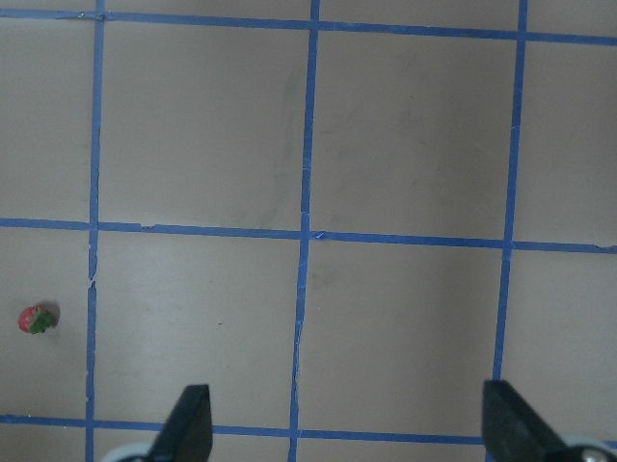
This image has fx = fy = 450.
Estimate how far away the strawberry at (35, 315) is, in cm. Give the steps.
Actual size ≈ 3.2 cm
Edges: (32, 306), (41, 332)
Size in pixels = √((41 - 32)² + (332 - 306)²) = 28 px
Depth = focal length × actual size / size in pixels = 450 × 3.2 / 28 = 51.4 cm
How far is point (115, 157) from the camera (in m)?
0.512
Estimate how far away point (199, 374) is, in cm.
52.8
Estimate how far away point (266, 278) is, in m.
0.522
